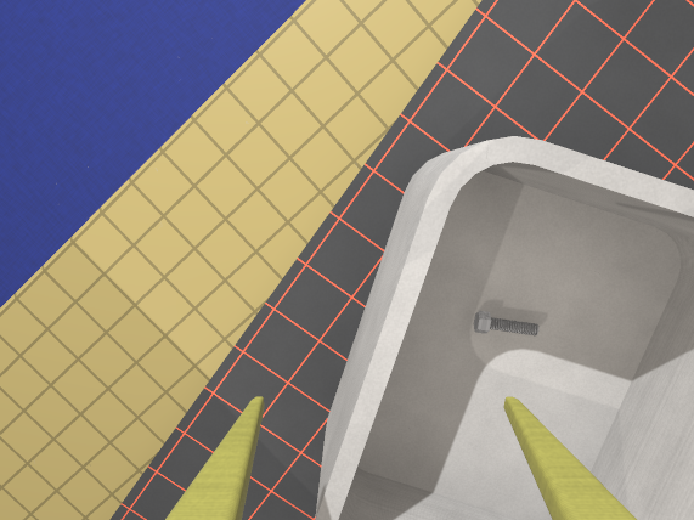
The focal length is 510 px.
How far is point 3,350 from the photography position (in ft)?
0.72

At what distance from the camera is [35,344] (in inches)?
8.58

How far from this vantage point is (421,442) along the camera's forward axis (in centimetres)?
21.6

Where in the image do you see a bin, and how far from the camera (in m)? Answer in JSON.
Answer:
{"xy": [580, 374], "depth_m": 0.210}

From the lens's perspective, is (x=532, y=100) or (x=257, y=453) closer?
(x=532, y=100)

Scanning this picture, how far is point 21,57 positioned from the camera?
985mm

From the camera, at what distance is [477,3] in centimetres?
19.4

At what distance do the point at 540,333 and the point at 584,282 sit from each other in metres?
0.03

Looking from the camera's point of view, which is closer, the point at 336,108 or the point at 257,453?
the point at 336,108

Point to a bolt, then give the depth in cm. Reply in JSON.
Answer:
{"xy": [502, 325], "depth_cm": 20.2}

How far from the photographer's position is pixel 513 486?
219 mm

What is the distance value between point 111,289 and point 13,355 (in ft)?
0.18

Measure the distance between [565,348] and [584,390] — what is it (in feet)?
0.07

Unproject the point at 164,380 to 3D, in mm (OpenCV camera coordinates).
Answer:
(-79, 52, 220)

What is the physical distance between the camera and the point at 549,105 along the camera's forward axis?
19.7cm

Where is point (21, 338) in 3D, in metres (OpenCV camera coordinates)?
(-0.140, 0.034, 0.218)

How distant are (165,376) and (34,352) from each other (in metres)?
0.06

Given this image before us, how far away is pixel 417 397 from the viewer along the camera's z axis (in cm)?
21.3
